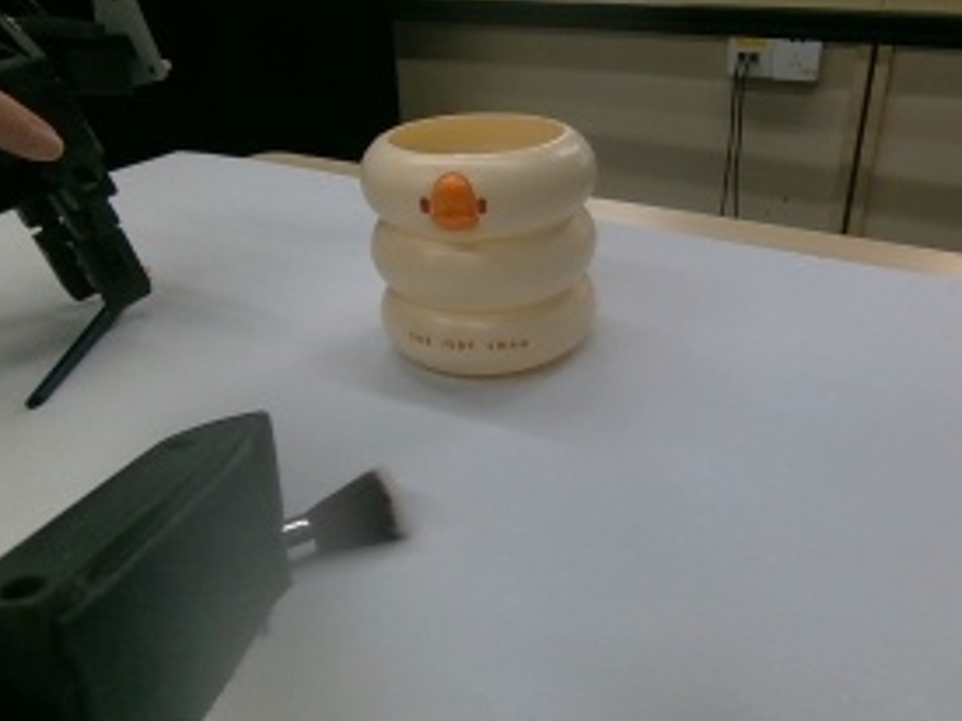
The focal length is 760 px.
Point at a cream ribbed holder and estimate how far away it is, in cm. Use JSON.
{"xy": [474, 180], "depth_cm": 29.5}
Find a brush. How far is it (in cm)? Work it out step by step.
Location: (351, 519)
Edge pixels: (331, 494), (347, 547)
Apparent span = sqrt((347 - 331)^2 + (547 - 494)^2) = 55 px
Physical span: about 1.9 cm
Distance = focal length * physical span / apparent span = 760 * 1.9 / 55 = 26.3 cm
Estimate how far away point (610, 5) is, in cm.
118.4
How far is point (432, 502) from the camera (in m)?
0.274
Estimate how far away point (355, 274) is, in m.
0.452
